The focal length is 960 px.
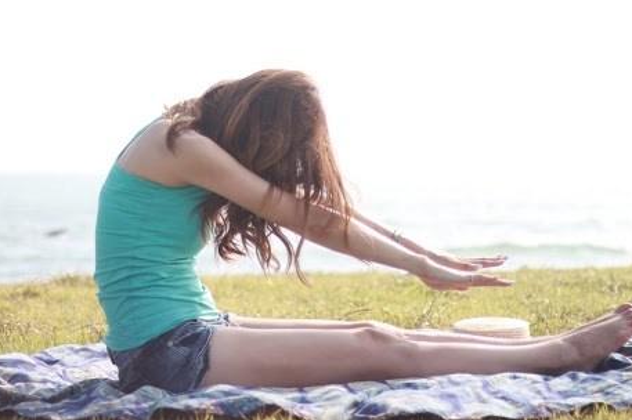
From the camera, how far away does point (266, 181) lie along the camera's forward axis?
5.05 metres

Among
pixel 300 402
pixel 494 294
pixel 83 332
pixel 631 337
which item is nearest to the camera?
pixel 300 402

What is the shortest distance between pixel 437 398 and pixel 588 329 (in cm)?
127

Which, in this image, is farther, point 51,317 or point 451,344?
point 51,317

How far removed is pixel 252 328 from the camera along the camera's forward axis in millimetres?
5221

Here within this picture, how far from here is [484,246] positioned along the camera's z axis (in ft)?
139

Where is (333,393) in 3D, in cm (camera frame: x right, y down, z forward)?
(9, 95, 496)

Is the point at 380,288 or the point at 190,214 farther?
the point at 380,288

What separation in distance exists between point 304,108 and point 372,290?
197 inches

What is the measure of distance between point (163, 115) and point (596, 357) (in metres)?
2.81

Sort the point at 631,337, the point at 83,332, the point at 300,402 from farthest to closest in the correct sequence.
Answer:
the point at 83,332 > the point at 631,337 > the point at 300,402

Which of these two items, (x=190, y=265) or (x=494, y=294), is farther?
(x=494, y=294)

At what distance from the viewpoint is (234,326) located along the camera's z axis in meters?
5.09

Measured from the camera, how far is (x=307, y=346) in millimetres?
4998

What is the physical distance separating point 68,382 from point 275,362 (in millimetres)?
1320

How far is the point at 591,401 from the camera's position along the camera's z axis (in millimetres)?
4834

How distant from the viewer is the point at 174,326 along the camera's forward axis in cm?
498

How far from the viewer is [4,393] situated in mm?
4826

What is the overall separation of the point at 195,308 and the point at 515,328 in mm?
2158

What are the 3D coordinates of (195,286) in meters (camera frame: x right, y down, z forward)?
(-0.66, 0.42, 5.20)

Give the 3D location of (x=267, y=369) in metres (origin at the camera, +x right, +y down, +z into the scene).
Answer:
(-0.26, 0.84, 5.02)

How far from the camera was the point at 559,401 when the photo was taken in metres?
4.85

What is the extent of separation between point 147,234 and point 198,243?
0.35 meters
